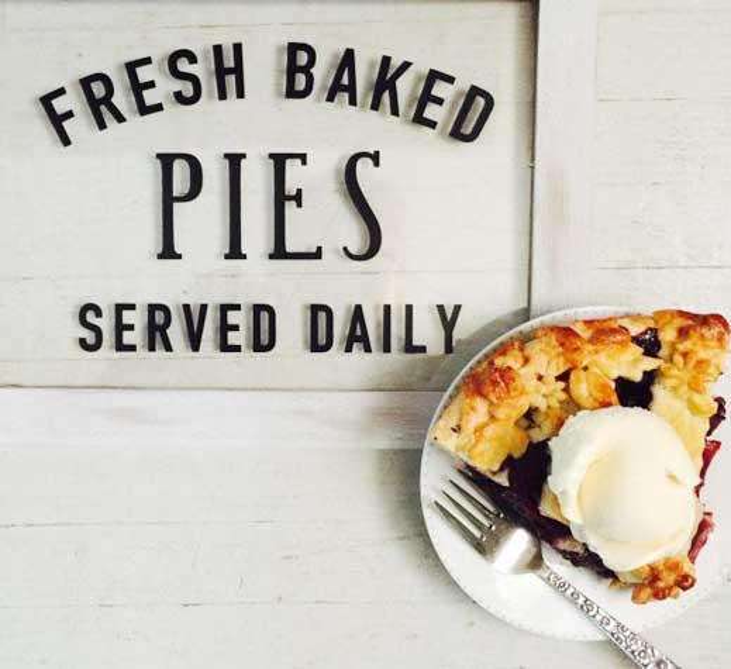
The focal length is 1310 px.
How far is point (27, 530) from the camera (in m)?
0.710
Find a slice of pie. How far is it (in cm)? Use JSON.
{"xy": [596, 442], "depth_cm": 62.1}
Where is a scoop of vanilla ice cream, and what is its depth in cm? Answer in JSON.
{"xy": [626, 486], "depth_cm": 61.9}
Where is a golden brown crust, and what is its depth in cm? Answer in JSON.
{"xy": [589, 383], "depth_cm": 63.6}
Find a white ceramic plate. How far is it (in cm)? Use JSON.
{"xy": [534, 592], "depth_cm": 67.9}
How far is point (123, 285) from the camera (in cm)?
69.8
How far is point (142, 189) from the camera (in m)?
0.694
